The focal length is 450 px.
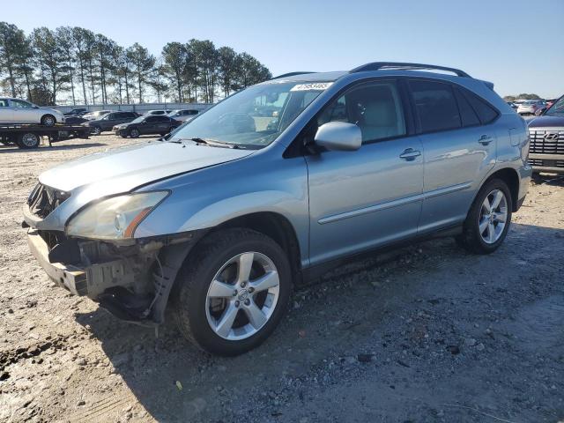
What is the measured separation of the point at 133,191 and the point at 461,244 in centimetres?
359

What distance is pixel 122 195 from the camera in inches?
99.7

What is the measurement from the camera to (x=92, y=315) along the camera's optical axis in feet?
11.5

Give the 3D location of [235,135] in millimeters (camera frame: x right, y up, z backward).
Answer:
(-359, 592, -3471)

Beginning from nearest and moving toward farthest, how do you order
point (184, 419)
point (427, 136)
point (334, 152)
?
1. point (184, 419)
2. point (334, 152)
3. point (427, 136)

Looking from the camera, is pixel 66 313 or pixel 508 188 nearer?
pixel 66 313

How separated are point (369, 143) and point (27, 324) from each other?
9.73 feet

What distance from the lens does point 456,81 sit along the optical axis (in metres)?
4.51

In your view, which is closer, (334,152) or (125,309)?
(125,309)

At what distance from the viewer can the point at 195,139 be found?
3633 mm

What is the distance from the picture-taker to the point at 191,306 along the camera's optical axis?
103 inches

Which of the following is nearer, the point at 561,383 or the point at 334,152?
the point at 561,383

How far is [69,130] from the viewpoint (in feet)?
74.3

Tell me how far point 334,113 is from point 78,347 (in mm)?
2482

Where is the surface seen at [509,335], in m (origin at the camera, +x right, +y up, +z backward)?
(1.62, -0.88, -3.18)

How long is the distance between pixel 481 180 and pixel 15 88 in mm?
74609

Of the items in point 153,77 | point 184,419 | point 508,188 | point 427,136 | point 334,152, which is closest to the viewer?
point 184,419

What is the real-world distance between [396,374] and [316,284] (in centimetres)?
124

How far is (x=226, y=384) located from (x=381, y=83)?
2.66m

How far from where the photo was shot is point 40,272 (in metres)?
4.37

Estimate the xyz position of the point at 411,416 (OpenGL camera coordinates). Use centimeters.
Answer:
(69, -109, -237)

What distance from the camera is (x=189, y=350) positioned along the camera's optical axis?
3.04m

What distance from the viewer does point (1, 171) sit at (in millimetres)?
12164
